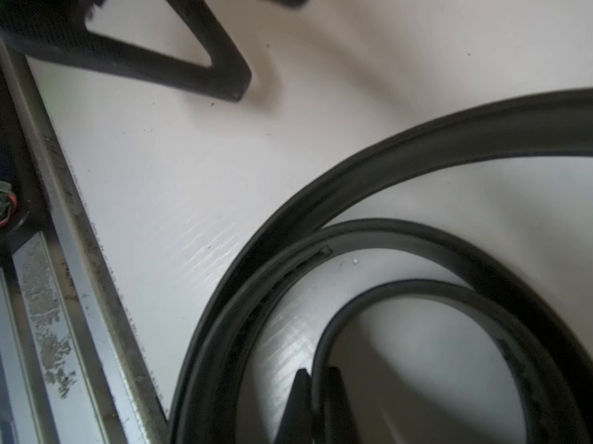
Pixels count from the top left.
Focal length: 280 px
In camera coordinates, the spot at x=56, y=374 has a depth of 15 centimetres.
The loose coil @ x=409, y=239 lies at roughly 10 centimetres from the camera.
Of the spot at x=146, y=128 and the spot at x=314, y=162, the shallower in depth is the spot at x=314, y=162.
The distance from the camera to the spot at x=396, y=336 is 10 centimetres.
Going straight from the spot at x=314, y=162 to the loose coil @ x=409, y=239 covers 6 centimetres.
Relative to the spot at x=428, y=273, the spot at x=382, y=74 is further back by 4 centimetres.
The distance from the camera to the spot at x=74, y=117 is 20 centimetres.
